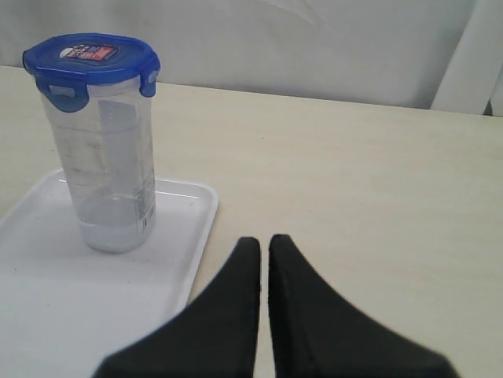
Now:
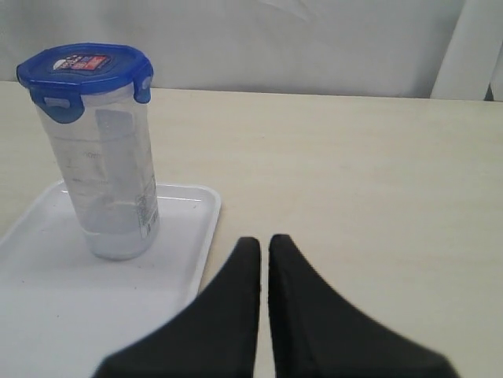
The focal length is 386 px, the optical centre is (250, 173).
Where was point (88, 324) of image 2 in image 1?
[79, 316]
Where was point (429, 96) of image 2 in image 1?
[430, 107]
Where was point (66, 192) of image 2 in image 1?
[64, 181]
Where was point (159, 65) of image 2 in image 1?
[164, 60]
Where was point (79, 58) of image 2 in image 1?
[87, 48]
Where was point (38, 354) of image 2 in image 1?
[27, 343]
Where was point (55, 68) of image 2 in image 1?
[62, 56]
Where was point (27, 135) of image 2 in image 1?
[27, 122]
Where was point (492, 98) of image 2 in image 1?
[491, 113]
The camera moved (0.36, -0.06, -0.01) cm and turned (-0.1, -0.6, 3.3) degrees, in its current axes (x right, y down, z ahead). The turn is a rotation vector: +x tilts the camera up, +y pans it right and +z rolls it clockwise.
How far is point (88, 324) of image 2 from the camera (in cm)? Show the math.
Match in image 1: (79, 316)
Lens distortion: small
Corrected for the turn = (79, 316) rotated by (0.1, 0.6, -3.3) degrees = (92, 324)
Shift in x = 92 - 88 = 4 px, too small to triangulate
Depth ≈ 30.8 cm
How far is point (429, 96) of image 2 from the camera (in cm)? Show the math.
Match in image 1: (430, 107)
Lens distortion: small
Corrected for the turn = (430, 107) rotated by (0.1, 0.6, -3.3) degrees = (431, 96)
Shift in x = 431 - 429 = 2 px, too small to triangulate
Depth ≈ 75.5 cm
